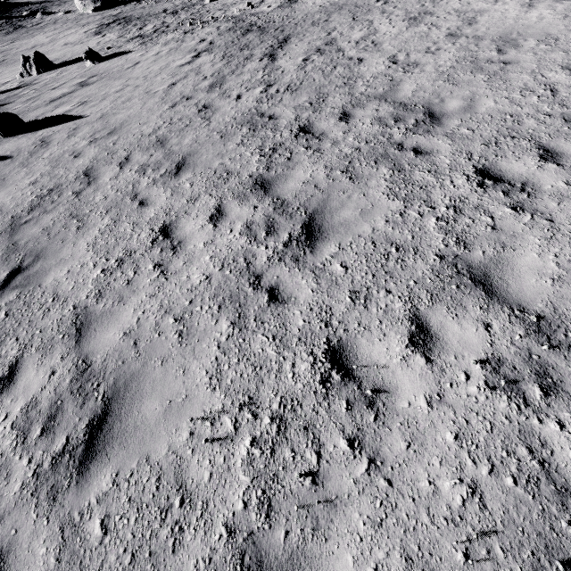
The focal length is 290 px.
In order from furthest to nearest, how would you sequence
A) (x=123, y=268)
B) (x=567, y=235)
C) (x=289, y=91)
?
1. (x=289, y=91)
2. (x=123, y=268)
3. (x=567, y=235)

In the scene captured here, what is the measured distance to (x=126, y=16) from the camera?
37875 mm

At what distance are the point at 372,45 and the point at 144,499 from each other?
13.2 meters

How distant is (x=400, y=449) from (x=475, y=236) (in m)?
3.13

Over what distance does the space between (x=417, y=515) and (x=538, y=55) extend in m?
9.86

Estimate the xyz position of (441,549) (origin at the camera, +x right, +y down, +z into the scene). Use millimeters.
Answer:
(1332, 2256, 2443)

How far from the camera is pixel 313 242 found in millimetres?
4668

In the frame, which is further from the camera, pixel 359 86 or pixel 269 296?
pixel 359 86

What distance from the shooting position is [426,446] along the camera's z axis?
2852 millimetres

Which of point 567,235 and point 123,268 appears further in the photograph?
point 123,268

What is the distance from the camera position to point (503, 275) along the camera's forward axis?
3.73m

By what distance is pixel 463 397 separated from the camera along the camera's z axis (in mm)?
3033

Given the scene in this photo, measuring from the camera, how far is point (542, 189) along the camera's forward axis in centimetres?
438

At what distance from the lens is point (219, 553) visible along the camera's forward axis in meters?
2.69

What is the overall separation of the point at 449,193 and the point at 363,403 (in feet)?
12.3

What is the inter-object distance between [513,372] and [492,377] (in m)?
0.23

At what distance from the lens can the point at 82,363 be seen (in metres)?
4.10

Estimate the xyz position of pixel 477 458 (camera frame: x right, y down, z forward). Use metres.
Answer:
(1.84, 1.66, 2.74)

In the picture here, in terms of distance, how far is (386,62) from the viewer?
8477 millimetres

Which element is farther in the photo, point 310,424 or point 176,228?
point 176,228

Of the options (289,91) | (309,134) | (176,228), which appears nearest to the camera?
(176,228)

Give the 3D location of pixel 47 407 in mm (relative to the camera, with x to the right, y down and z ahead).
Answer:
(-3160, 1619, 3795)

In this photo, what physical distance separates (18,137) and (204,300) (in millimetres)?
11728
